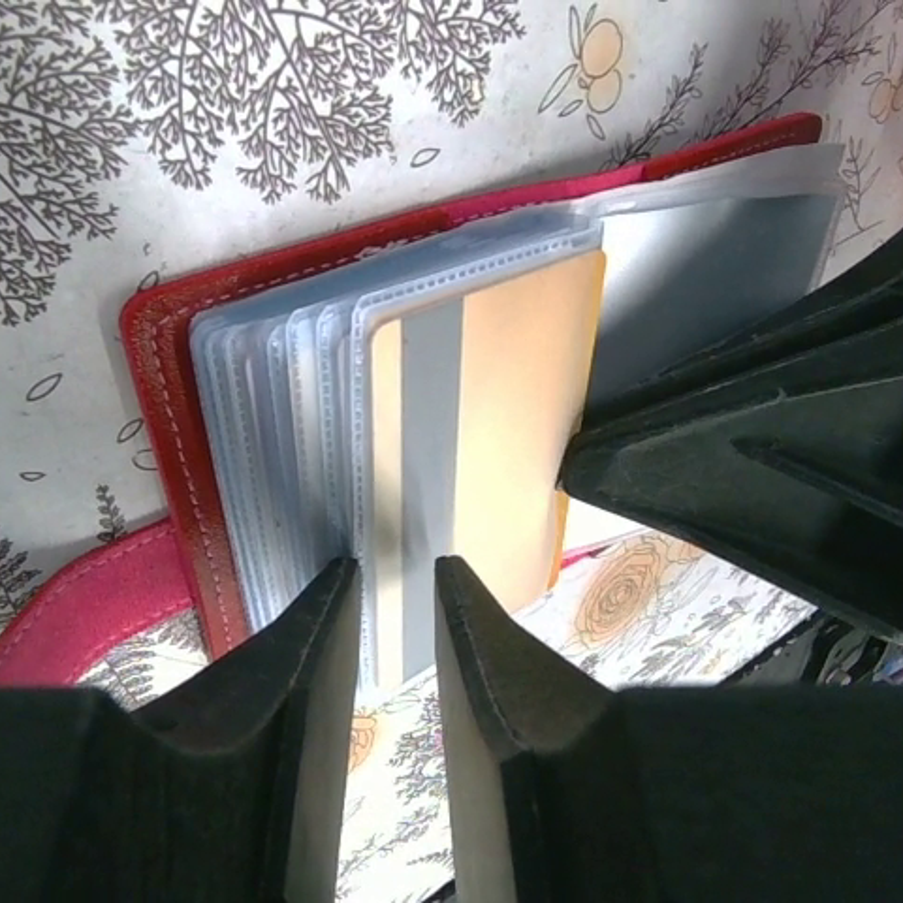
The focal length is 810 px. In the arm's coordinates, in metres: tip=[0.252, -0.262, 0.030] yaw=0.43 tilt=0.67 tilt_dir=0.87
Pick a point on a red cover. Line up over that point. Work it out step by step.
Red cover: pixel (162, 572)
Where the gripper would land: (389, 555)
Error right in the image ≈ -0.037 m
Error up in the image ≈ 0.003 m
Image right, in the arm's axes = (cos(yaw), sin(yaw)) = (cos(0.43), sin(0.43)) = (0.909, 0.417)
Image up, in the arm's axes = (-sin(yaw), cos(yaw)) = (-0.417, 0.909)
Move = error right * image right + error up * image up = -0.037 * (0.909, 0.417) + 0.003 * (-0.417, 0.909) = (-0.035, -0.013) m
Target = tip + move = (0.252, -0.262) + (-0.035, -0.013) = (0.217, -0.275) m
Length of the move = sqrt((-0.035)^2 + (-0.013)^2) = 0.037 m
Already lined up (within 0.02 m)? 0.037 >= 0.02, so no
